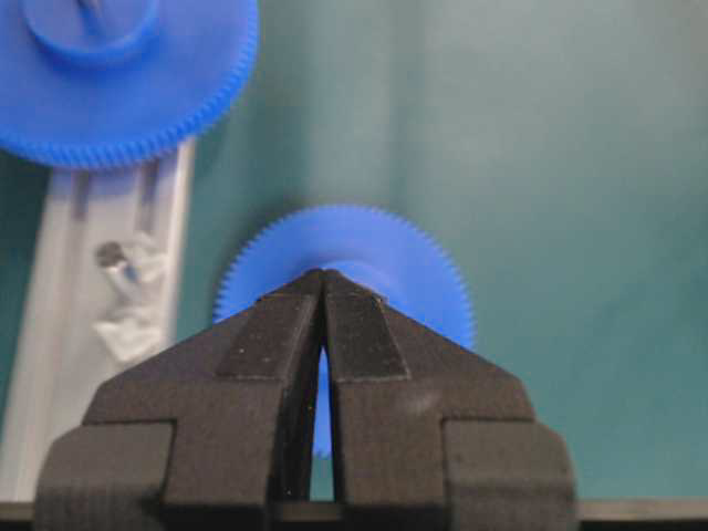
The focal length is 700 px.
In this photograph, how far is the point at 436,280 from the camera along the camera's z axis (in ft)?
1.095

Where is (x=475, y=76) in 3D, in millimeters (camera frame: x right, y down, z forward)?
(76, -104, 397)

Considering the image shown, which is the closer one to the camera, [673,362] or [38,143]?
[38,143]

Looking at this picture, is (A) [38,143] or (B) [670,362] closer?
(A) [38,143]

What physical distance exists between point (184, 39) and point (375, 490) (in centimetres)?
27.4

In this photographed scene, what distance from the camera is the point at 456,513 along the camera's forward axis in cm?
8.2

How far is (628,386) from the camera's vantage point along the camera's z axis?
0.333 m

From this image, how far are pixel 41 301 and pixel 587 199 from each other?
27.2cm

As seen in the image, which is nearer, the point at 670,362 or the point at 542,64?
the point at 670,362

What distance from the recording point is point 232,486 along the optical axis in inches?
3.20

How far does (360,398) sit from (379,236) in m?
0.247

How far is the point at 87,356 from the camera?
292 millimetres

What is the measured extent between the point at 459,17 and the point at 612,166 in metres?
0.125

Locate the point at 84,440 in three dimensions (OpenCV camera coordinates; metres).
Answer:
(-0.031, 0.021, 0.084)

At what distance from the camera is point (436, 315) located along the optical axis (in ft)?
1.076

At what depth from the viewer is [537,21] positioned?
41.8 cm

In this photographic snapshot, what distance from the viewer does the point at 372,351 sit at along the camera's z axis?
0.109m

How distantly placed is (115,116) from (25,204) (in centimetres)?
7.7

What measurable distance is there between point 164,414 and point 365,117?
30.7 centimetres

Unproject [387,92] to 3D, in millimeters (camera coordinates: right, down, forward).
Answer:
(25, -93, 387)

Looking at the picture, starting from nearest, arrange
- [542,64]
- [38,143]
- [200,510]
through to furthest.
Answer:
[200,510], [38,143], [542,64]

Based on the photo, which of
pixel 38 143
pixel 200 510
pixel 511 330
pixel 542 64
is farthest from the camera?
pixel 542 64

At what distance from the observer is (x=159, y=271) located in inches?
11.43
